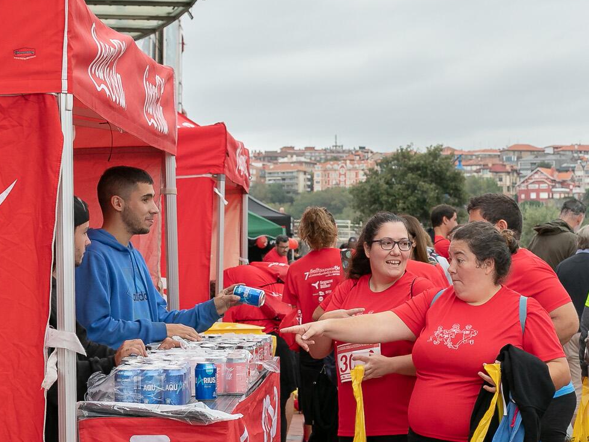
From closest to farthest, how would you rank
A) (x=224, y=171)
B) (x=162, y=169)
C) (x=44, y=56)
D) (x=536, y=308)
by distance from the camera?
1. (x=44, y=56)
2. (x=536, y=308)
3. (x=162, y=169)
4. (x=224, y=171)

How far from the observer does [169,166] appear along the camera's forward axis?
22.1 feet

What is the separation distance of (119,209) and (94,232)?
168mm

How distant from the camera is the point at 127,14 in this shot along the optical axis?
38.9 feet

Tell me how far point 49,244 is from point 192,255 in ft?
24.0

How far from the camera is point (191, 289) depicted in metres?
11.0

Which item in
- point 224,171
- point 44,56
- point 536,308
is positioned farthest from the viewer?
point 224,171

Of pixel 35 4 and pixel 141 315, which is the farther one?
pixel 141 315

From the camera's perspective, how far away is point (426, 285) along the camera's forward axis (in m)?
5.30

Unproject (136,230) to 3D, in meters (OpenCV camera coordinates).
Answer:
(-0.72, 0.05, 5.00)

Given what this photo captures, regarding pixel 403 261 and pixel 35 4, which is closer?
pixel 35 4

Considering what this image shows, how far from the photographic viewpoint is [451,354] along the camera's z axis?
4.54 metres

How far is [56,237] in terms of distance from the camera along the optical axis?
3.96m

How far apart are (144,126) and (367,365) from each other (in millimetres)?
1613

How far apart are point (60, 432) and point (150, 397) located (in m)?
0.33

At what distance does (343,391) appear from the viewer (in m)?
5.24

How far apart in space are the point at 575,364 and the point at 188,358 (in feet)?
20.9

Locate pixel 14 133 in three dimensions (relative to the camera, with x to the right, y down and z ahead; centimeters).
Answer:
(-98, -30, 389)

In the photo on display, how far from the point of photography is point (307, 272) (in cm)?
715

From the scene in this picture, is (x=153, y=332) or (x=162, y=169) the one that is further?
(x=162, y=169)

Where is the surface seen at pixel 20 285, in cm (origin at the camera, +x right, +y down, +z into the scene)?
(-96, 23, 387)

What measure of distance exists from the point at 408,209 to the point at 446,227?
3980 centimetres

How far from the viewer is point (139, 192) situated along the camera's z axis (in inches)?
194
